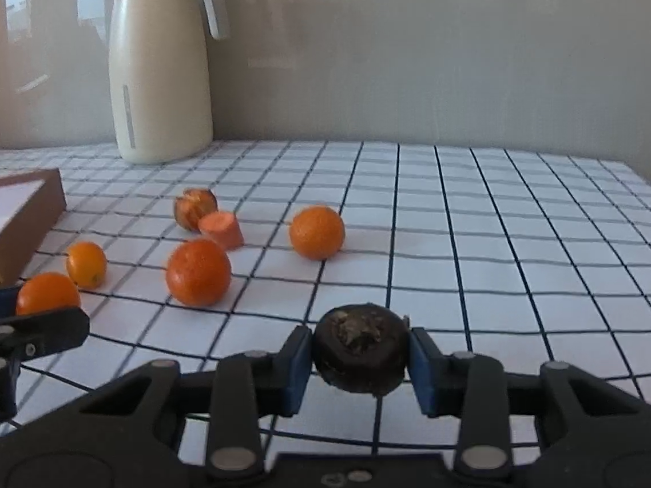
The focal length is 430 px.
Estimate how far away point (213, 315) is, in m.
0.248
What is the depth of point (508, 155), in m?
0.526
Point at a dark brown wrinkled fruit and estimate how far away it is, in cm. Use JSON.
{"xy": [361, 349], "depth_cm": 13.1}
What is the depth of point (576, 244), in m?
0.328
